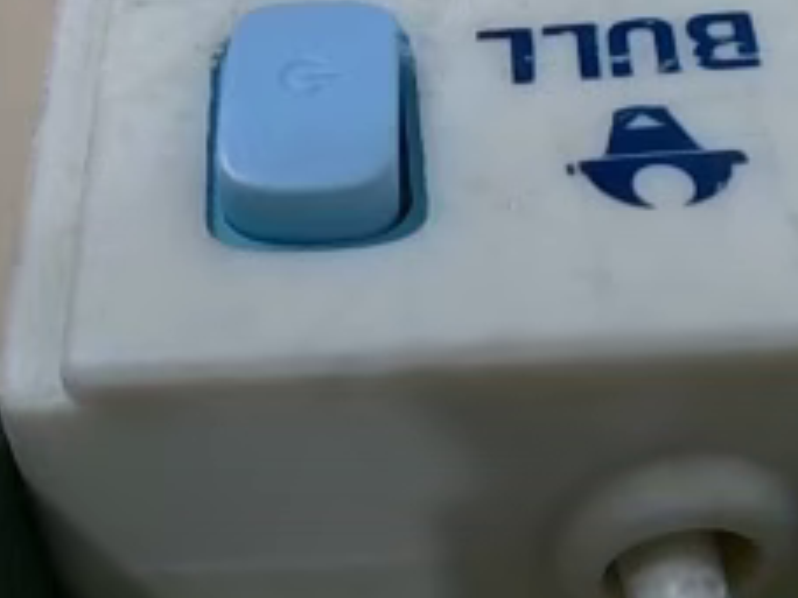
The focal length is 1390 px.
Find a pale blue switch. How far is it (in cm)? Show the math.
Position in the image: (306, 145)
Opposite edges: (215, 122), (400, 122)
Size in pixels = 400 - 215 = 185 px
Actual size ~ 1.0 cm
Distance = focal length * actual size / size in pixels = 1390 * 1.0 / 185 = 7.5 cm
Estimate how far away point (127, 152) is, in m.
0.08
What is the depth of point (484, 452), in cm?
7.5
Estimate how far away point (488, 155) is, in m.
0.08
